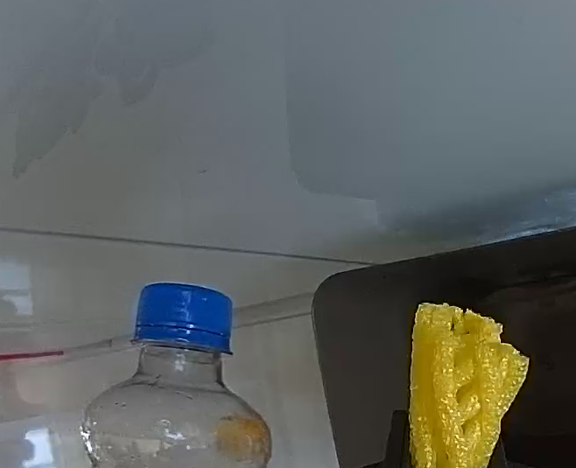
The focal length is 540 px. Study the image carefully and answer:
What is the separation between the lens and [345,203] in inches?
10.45

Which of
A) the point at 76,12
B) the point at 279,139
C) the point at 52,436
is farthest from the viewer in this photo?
the point at 52,436

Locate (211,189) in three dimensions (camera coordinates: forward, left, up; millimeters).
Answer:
(216, 31, 18)

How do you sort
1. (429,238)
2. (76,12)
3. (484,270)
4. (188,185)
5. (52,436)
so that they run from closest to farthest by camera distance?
(76,12) → (188,185) → (484,270) → (429,238) → (52,436)

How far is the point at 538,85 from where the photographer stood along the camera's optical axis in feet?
0.474

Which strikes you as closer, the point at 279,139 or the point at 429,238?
the point at 279,139

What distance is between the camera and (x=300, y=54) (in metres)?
0.122

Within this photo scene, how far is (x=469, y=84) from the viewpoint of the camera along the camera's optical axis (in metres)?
0.144

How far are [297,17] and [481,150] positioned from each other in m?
0.121

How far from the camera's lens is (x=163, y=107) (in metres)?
0.139

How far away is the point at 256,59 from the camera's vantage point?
12.2 centimetres

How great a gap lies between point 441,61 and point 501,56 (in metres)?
0.016

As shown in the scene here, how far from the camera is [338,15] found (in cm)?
10.7

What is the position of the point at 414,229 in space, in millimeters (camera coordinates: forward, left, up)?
(351, -84, 3)

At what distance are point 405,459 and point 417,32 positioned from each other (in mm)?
92

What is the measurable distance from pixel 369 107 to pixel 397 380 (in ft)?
0.597

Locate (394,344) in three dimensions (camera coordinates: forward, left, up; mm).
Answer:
(289, -58, -61)

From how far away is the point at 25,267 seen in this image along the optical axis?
11.69 inches

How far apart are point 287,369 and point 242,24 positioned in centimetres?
67.8

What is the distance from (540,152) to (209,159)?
13.6 centimetres

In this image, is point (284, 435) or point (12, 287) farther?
point (284, 435)

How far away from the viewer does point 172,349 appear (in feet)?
0.477

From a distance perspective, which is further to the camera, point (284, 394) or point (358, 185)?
point (284, 394)
